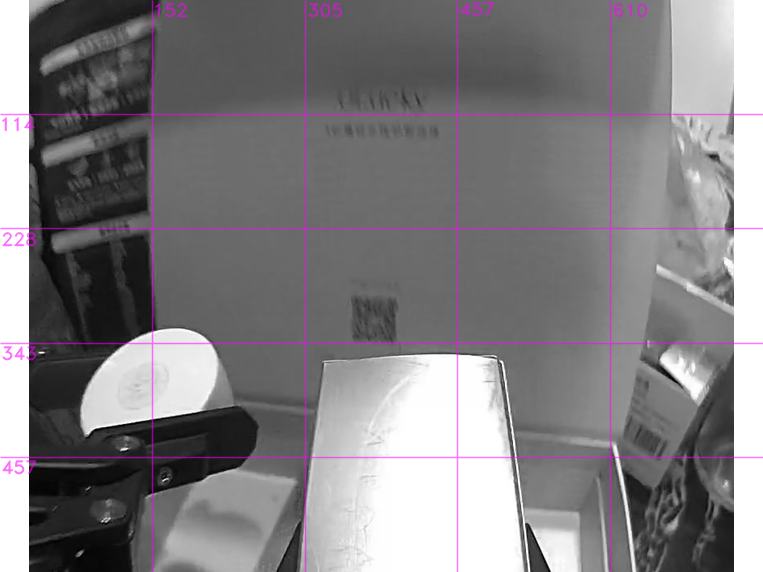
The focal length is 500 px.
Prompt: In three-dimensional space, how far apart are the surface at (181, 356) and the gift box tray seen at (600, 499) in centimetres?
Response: 18 cm

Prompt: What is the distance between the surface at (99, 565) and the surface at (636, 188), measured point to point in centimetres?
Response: 20 cm

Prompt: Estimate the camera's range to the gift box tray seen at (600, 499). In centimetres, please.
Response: 19 cm

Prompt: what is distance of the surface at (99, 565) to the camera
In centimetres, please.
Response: 7 cm

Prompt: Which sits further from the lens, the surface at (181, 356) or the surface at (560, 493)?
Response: the surface at (560, 493)

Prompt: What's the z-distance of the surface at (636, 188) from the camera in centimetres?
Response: 17 cm

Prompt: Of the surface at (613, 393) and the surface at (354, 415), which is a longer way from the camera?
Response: the surface at (613, 393)

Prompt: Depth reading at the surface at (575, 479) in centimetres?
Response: 20 cm

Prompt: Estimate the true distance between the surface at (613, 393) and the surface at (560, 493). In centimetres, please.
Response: 6 cm

